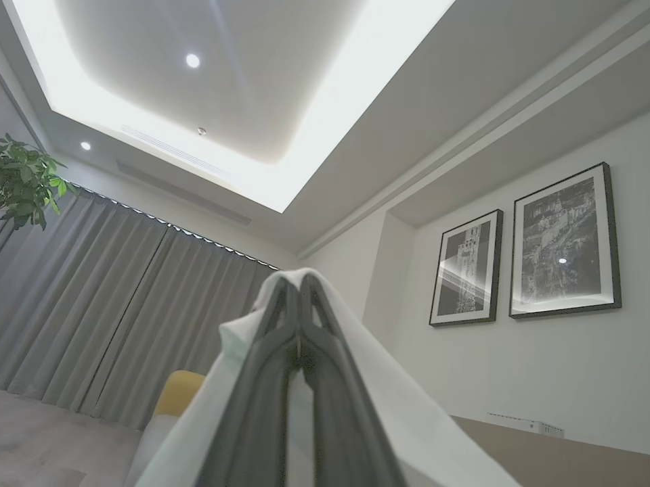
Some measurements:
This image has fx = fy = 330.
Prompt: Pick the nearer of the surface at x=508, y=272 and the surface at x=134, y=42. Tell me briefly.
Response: The surface at x=508, y=272 is the nearer one.

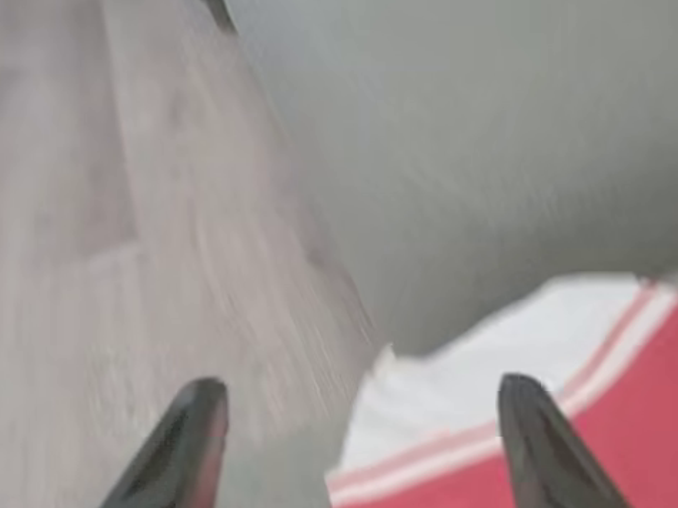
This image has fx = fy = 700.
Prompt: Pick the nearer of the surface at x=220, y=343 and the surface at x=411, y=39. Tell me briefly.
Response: The surface at x=411, y=39 is the nearer one.

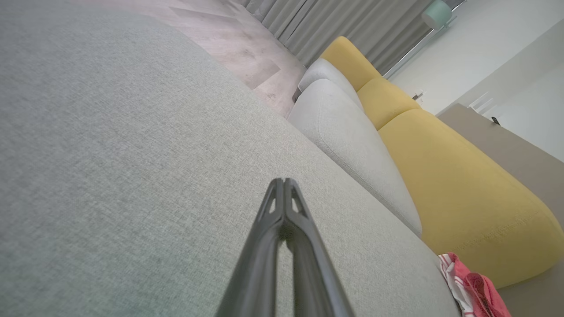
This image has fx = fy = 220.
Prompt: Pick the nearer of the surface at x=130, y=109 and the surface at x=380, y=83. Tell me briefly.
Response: The surface at x=130, y=109 is the nearer one.

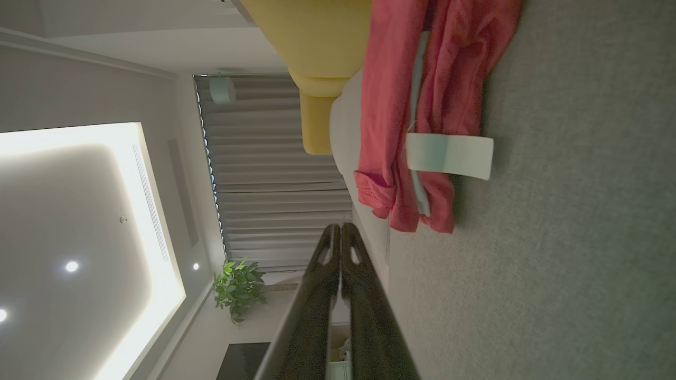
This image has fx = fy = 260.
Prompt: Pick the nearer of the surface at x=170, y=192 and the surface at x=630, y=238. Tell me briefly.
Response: The surface at x=630, y=238 is the nearer one.

